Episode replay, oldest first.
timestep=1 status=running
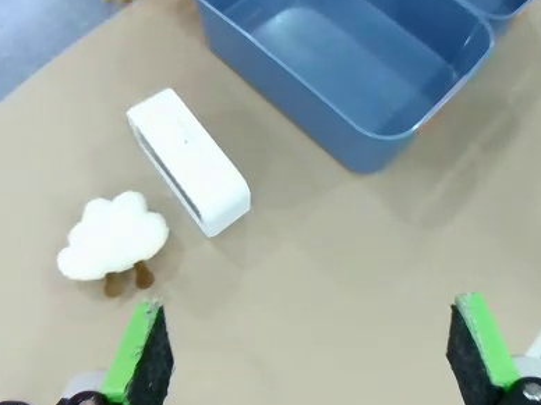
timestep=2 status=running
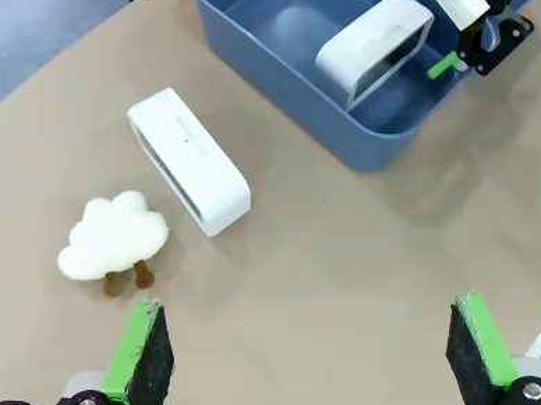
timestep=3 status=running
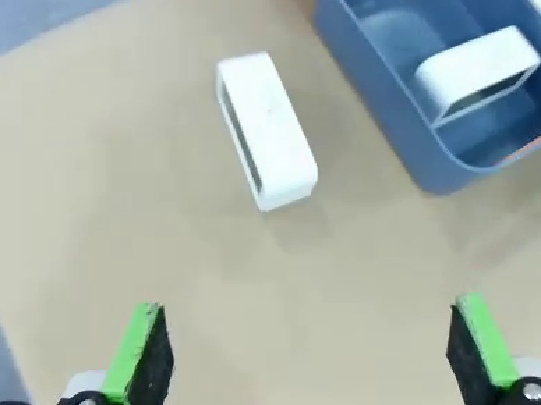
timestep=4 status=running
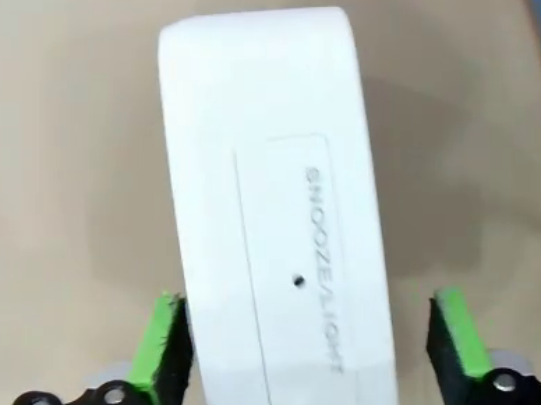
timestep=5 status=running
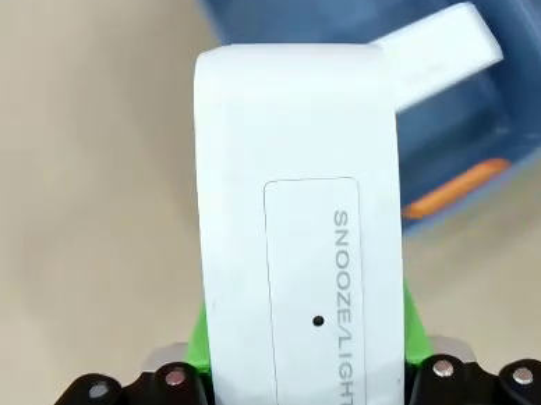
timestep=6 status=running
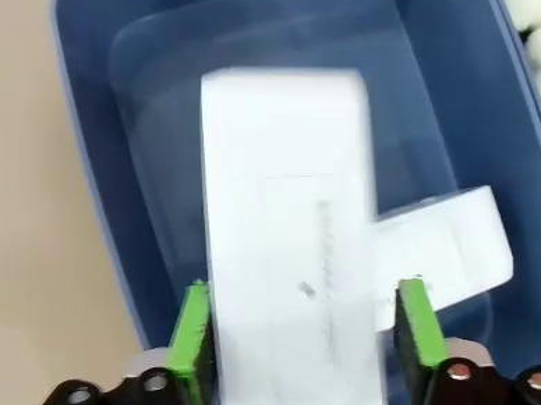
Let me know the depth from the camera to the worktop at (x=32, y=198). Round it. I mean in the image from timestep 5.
Around 40 cm.
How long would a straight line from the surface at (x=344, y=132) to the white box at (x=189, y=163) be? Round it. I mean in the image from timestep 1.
Around 14 cm.
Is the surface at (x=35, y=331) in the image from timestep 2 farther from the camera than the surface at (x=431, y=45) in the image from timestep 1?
No.
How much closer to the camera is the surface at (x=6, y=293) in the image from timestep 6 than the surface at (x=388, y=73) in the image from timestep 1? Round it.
26 cm.
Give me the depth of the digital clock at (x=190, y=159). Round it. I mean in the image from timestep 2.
Around 43 cm.
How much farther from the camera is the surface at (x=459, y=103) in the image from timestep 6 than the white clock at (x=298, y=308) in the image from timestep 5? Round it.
16 cm.
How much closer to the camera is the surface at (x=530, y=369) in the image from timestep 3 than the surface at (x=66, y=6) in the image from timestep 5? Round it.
30 cm.
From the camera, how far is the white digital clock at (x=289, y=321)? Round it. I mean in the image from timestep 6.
Around 14 cm.
